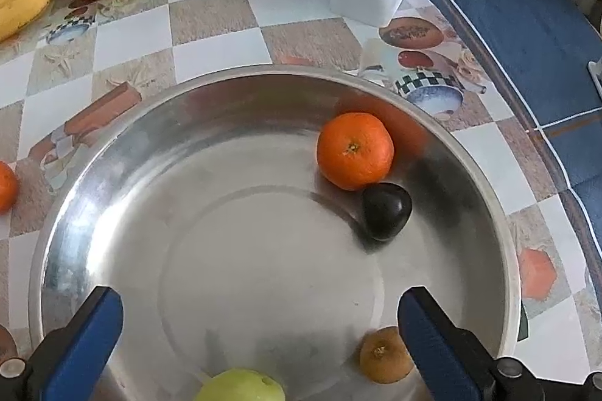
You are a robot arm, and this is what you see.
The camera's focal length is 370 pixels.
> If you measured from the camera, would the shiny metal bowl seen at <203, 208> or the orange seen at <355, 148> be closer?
The orange
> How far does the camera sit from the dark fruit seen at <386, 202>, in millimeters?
170 mm
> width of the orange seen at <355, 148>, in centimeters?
4 cm
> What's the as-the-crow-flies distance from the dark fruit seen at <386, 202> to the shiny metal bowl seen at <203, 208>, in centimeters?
10 cm
